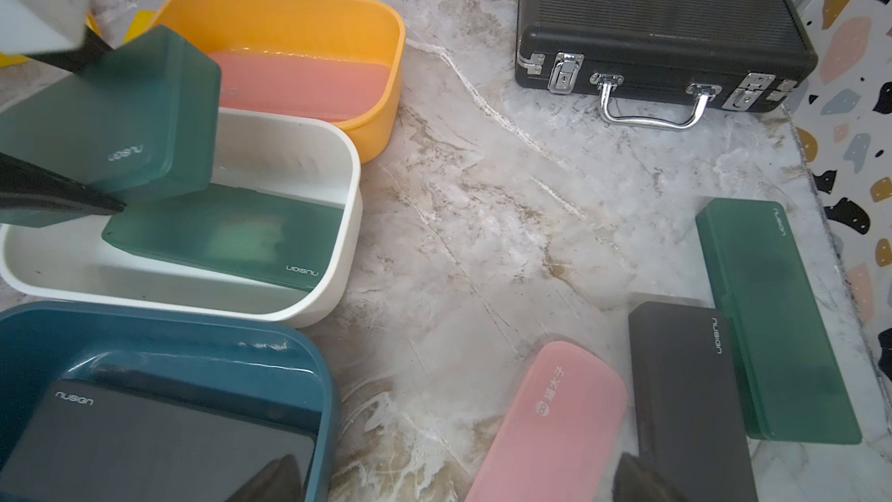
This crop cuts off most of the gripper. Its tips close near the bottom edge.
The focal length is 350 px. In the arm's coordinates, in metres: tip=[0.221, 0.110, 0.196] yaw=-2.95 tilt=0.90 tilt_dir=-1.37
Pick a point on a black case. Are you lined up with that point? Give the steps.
Black case: pixel (672, 27)
Spot straight below the gripper: (461, 459)
Offset right in the image ≈ 0.214 m
Offset up in the image ≈ 0.373 m
Image right, in the arm's axes = (cos(yaw), sin(yaw)) = (cos(-2.95), sin(-2.95)) = (-0.982, -0.190)
Image up, in the arm's axes = (-sin(yaw), cos(yaw)) = (0.190, -0.982)
Move = offset right × image right + offset up × image up = 0.214 × (-0.982, -0.190) + 0.373 × (0.190, -0.982) = (-0.139, -0.407) m
Target = tip + move = (0.221, 0.110) + (-0.139, -0.407) = (0.082, -0.297) m
Distance to move = √((-0.139)² + (-0.407)²) = 0.430 m
Lined up (within 0.02 m)? 0.430 ≥ 0.02, so no
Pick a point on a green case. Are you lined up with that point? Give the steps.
Green case: pixel (794, 394)
Spot straight below the gripper: (461, 459)
Offset right in the image ≈ 0.255 m
Offset up in the image ≈ 0.044 m
Image right, in the arm's axes = (cos(yaw), sin(yaw)) = (cos(-2.95), sin(-2.95)) = (-0.982, -0.190)
Image up, in the arm's axes = (-sin(yaw), cos(yaw)) = (0.190, -0.982)
Move = offset right × image right + offset up × image up = 0.255 × (-0.982, -0.190) + 0.044 × (0.190, -0.982) = (-0.242, -0.092) m
Target = tip + move = (0.221, 0.110) + (-0.242, -0.092) = (-0.021, 0.018) m
Distance to move = √((-0.242)² + (-0.092)²) = 0.259 m
Lined up (within 0.02 m)? 0.259 ≥ 0.02, so no
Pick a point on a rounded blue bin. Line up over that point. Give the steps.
Rounded blue bin: pixel (255, 364)
Spot straight below the gripper: (461, 459)
Offset right in the image ≈ -0.164 m
Offset up in the image ≈ 0.062 m
Image right, in the arm's axes = (cos(yaw), sin(yaw)) = (cos(-2.95), sin(-2.95)) = (-0.982, -0.190)
Image up, in the arm's axes = (-sin(yaw), cos(yaw)) = (0.190, -0.982)
Move = offset right × image right + offset up × image up = -0.164 × (-0.982, -0.190) + 0.062 × (0.190, -0.982) = (0.173, -0.030) m
Target = tip + move = (0.221, 0.110) + (0.173, -0.030) = (0.394, 0.080) m
Distance to move = √(0.173² + (-0.030)²) = 0.176 m
Lined up before moving (within 0.02 m)? 0.176 ≥ 0.02, so no
